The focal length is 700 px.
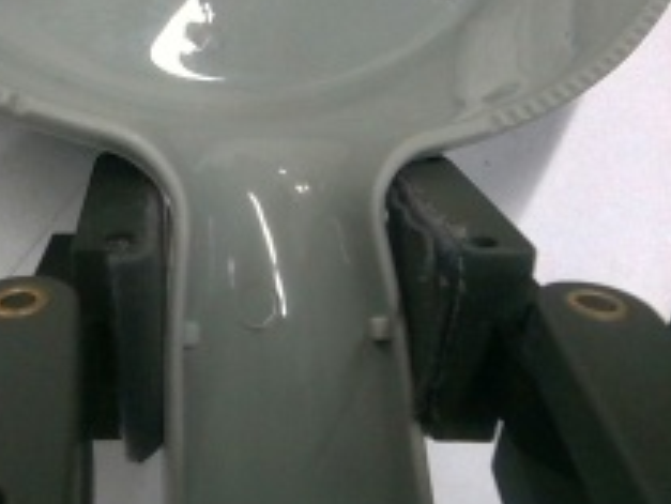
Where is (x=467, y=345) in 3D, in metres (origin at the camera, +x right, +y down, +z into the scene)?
(0.015, 0.011, 0.085)

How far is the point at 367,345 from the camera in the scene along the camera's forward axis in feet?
0.30

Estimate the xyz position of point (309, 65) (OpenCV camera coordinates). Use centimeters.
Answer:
(-0.5, -3.2, 12.3)

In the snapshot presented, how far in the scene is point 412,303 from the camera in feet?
0.30

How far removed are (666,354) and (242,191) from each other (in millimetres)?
56

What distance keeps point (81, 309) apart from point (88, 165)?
0.04 meters

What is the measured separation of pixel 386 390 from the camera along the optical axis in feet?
0.29

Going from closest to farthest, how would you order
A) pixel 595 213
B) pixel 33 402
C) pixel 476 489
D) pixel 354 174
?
pixel 33 402 → pixel 354 174 → pixel 476 489 → pixel 595 213

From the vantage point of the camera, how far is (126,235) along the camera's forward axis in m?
0.08

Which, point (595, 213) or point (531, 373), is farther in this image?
point (595, 213)

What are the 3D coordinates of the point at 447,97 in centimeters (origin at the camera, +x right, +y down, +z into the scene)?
(1.9, -2.6, 12.4)

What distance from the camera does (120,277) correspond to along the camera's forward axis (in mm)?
75

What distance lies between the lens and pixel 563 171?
0.15 metres

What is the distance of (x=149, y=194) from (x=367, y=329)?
0.110 feet

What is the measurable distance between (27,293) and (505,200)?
0.318 ft

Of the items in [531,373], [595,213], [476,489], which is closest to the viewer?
[531,373]

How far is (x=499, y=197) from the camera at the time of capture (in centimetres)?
14.2

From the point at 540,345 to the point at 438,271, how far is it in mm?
14

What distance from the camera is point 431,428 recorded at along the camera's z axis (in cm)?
8.9

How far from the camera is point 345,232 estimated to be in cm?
9.8

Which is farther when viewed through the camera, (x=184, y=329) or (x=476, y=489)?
(x=476, y=489)

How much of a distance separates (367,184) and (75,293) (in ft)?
0.15
